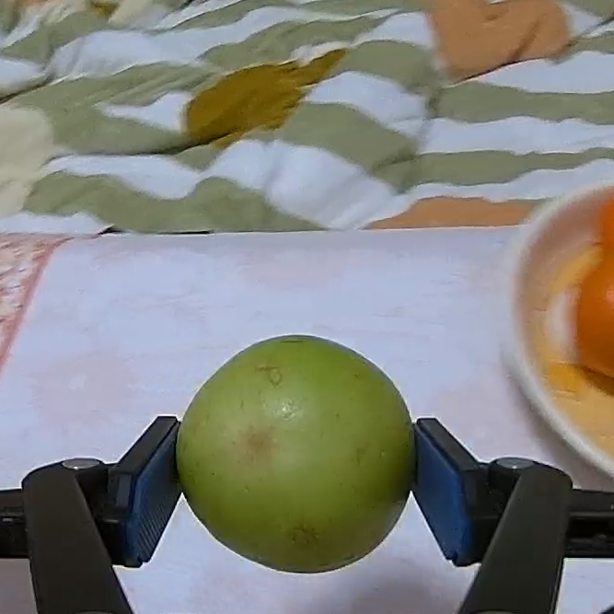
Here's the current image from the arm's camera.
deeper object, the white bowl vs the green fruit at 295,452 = the white bowl
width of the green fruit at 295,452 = 4.4 cm
